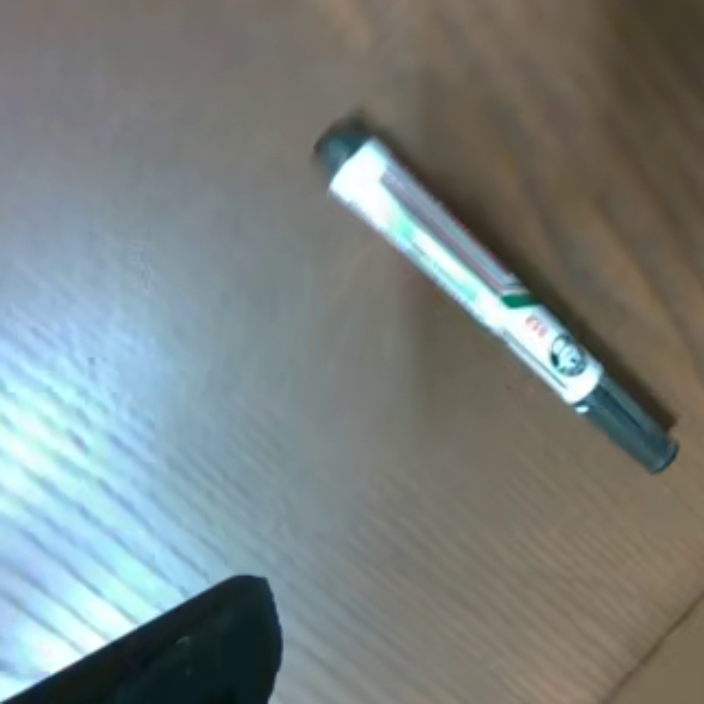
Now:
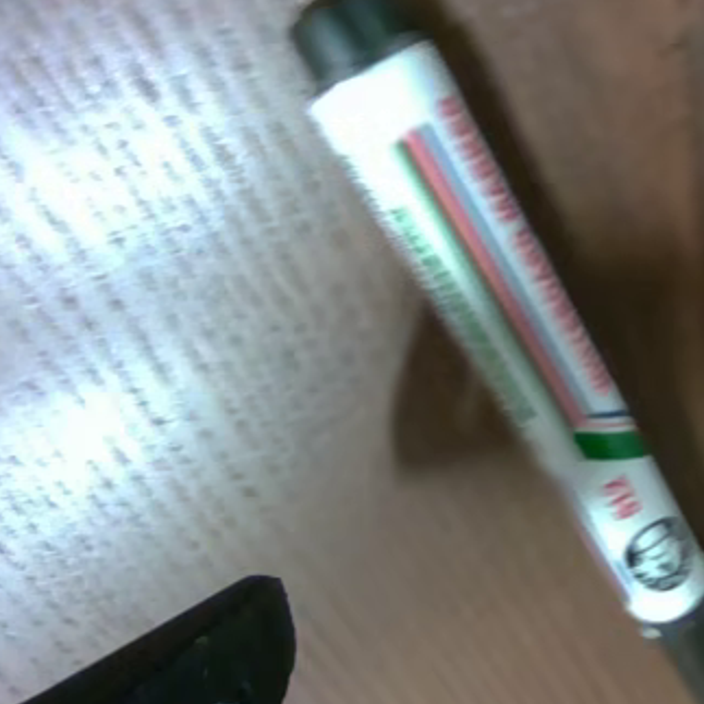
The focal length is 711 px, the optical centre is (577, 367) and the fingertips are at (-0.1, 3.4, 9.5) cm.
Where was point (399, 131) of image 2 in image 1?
[376, 177]
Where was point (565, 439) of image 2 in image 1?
[497, 301]
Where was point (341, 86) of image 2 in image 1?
[343, 167]
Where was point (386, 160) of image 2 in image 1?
[373, 191]
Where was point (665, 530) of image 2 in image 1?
[566, 340]
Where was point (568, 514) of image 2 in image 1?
[512, 353]
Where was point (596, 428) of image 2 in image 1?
[510, 291]
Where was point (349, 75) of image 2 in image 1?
[346, 160]
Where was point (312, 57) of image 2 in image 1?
[328, 160]
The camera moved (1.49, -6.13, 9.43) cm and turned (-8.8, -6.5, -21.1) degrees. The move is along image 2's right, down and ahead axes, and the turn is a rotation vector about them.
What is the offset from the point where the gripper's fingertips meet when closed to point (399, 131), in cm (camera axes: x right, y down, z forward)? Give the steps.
In image 1: (376, 177)
Lens distortion: small
With the camera's turn undone = (376, 177) rotated by (8.8, 6.5, 21.1) degrees = (554, 13)
Shift in x = 554 - 399 = 155 px
Pixels from centre = 554 - 577 = -23 px
Depth = (focal length * move right - pixels from centre * move ahead) / shift = (711 * 1.49 - (-23) * 9.43) / 155 = (1059.39 - (-216.89)) / 155 = 1276.28 / 155 = 8.2 cm
Right of the camera = (x - centre x) * depth / focal length = (399 - 577) * 8.2 / 711 = -2.1 cm
Down from the camera = (y - centre y) * depth / focal length = (131 - 367) * 8.2 / 711 = -2.7 cm
Offset = (right, down, depth) - fingertips = (-2.1, -2.7, 8.2) - (-0.1, 3.4, 9.5) = (-2.0, -6.1, -1.3) cm
If I closed now, would that point be between the fingertips? no
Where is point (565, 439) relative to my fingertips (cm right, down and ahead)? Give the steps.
In image 1: (497, 301)
Lens distortion: small
With the camera's turn undone = (497, 301) rotated by (8.8, 6.5, 21.1) degrees = (625, 181)
Shift in y = 181 - 439 = -258 px
Pixels from centre = 181 - 367 = -186 px
Depth = (focal length * move down - pixels from centre * move ahead) / shift = (711 * (-6.13) - (-186) * 9.43) / (-258) = (-4358.43 - (-1753.98)) / (-258) = -2604.45 / (-258) = 10.1 cm
Right of the camera = (x - centre x) * depth / focal length = (565 - 577) * 10.1 / 711 = -0.2 cm
Down from the camera = (y - centre y) * depth / focal length = (439 - 367) * 10.1 / 711 = 1.0 cm
Offset = (right, down, depth) - fingertips = (-0.2, 1.0, 10.1) - (-0.1, 3.4, 9.5) = (-0.1, -2.4, 0.6) cm
If I closed now, would that point be between the fingertips? no
